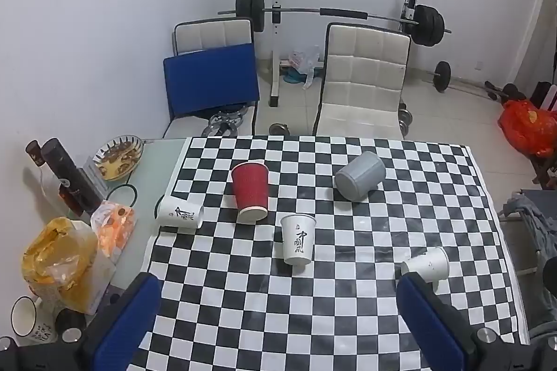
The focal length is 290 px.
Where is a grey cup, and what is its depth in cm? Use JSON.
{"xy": [364, 173], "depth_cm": 64.2}
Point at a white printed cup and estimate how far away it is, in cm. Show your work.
Position in the image: (299, 228)
Endpoints: (298, 214), (298, 265)
Apparent size = 265 - 214 = 51 px
Actual size ~ 10.3 cm
Distance from the camera = focal length * actual size / apparent size = 290 * 10.3 / 51 = 58.6 cm
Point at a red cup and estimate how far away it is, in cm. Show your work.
Position in the image: (250, 175)
Endpoints: (250, 160), (250, 223)
Apparent size = 223 - 160 = 63 px
Actual size ~ 14.3 cm
Distance from the camera = focal length * actual size / apparent size = 290 * 14.3 / 63 = 65.8 cm
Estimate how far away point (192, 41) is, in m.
1.295
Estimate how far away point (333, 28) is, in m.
1.155
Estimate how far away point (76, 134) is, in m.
0.688
